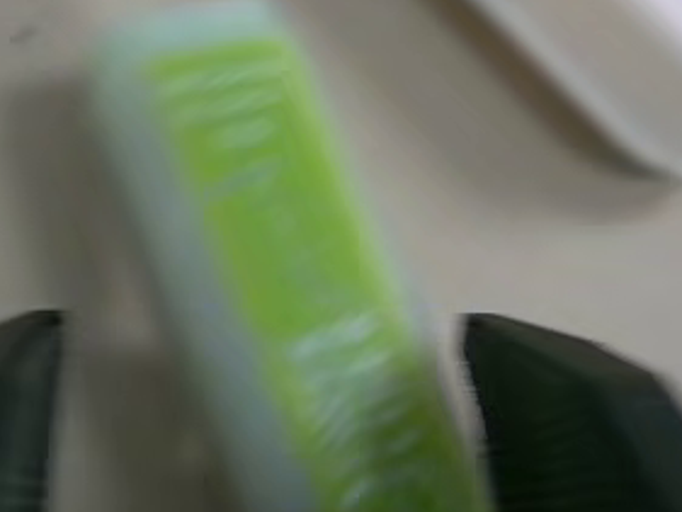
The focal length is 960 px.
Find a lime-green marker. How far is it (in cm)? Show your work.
Pixel: (321, 408)
Edge pixels: (232, 482), (447, 405)
Span in pixels = sqrt((447 - 232)**2 + (482 - 405)**2) = 228 px
Real span ~ 2.3 cm
Depth = focal length * real span / span in pixels = 960 * 2.3 / 228 = 9.7 cm
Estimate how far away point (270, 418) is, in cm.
9.3
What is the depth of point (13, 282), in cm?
10.8
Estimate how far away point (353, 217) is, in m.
0.103
